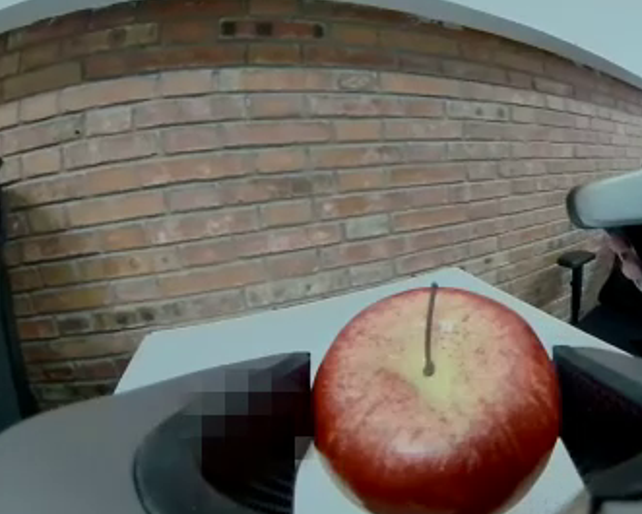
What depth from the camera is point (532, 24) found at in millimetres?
472

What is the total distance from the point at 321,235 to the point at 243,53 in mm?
423

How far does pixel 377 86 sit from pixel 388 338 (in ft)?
2.228

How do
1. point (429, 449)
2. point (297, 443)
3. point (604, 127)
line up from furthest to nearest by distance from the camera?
point (604, 127)
point (297, 443)
point (429, 449)

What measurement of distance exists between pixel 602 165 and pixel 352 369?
139.9cm

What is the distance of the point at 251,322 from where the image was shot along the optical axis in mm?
664

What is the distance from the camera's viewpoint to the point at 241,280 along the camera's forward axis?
0.674 meters

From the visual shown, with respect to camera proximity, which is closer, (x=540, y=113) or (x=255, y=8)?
(x=255, y=8)

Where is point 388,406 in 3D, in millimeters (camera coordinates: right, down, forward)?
(14, 35, 65)

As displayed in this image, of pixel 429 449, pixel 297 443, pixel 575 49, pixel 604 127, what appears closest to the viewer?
pixel 429 449

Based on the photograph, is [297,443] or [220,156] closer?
[297,443]

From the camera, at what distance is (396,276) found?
73.7 cm

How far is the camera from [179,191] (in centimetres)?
60.7

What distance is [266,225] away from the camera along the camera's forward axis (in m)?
0.654

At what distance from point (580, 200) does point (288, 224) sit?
59.1 centimetres

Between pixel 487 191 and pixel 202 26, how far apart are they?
81.5cm

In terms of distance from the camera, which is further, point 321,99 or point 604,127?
point 604,127

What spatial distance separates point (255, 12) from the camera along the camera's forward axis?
52.6 cm

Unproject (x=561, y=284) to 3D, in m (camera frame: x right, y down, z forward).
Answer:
(0.927, 0.139, 0.895)

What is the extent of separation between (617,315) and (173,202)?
4.848ft

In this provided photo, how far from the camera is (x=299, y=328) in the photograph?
2.022 ft

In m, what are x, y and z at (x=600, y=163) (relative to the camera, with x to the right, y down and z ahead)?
(1.119, -0.377, 0.790)

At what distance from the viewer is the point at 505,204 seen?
2.447ft
